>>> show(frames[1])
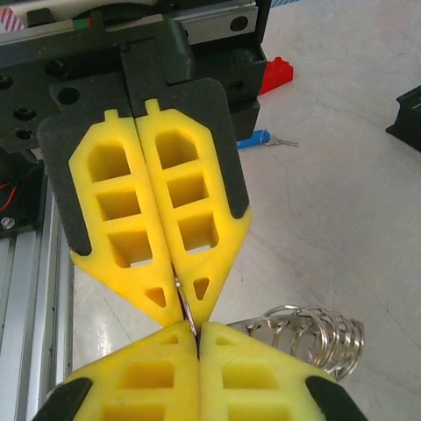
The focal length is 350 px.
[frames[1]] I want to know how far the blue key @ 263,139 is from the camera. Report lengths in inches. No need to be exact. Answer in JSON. {"answer_in": 15}
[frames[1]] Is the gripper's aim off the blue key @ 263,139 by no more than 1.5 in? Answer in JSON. {"answer": false}
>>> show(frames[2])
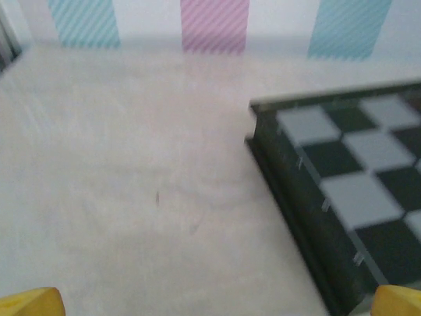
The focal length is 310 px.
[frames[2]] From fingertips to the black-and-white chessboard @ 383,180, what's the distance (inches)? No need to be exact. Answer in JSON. {"answer_in": 7}
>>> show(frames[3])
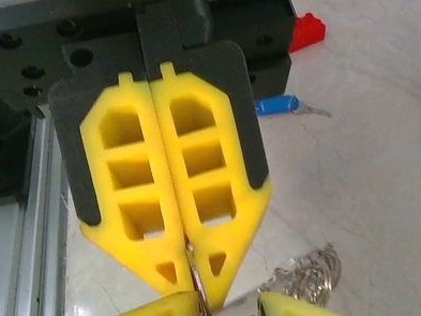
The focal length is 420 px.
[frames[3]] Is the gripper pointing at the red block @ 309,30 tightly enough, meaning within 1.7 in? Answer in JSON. {"answer": false}
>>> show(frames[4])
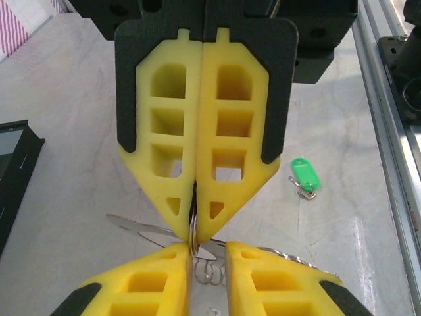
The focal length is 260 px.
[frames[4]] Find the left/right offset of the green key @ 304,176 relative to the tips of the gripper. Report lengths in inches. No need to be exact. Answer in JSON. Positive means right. {"right_in": 4}
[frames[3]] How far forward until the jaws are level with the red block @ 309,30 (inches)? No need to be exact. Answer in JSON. {"answer_in": 17}
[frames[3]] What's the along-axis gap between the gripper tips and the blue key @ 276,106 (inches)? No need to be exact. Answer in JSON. {"answer_in": 13}
